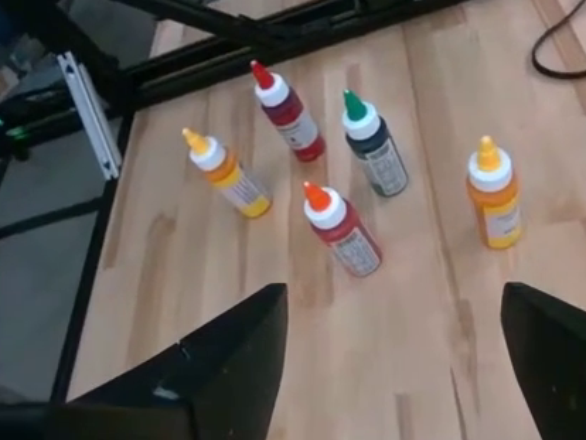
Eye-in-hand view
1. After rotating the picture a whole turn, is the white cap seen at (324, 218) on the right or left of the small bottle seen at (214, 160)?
right
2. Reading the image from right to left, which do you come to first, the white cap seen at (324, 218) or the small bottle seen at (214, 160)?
the white cap
